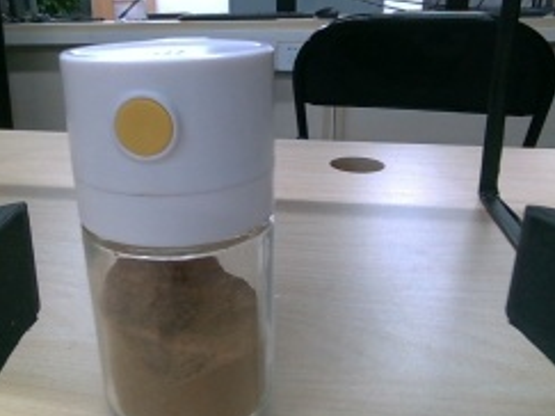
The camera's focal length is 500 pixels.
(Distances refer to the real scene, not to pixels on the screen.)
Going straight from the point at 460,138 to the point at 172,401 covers 147.4 cm.
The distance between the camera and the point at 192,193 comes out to 12.4 cm.
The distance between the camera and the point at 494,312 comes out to 25.4 cm.
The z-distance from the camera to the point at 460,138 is 149.1 cm.
